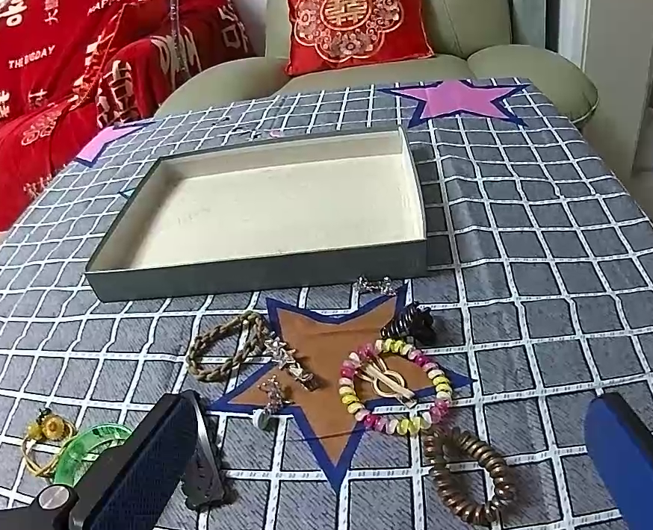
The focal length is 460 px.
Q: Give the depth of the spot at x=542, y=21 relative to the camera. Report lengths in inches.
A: approx. 47.6 inches
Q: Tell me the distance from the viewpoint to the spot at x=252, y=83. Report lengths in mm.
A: approx. 1086 millimetres
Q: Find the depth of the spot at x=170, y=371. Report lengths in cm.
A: approx. 31.2 centimetres
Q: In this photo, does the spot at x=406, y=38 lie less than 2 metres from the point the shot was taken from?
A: yes
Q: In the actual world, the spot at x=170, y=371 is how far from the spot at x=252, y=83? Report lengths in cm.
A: approx. 94.0 centimetres
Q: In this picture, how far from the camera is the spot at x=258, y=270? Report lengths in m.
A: approx. 0.348 metres
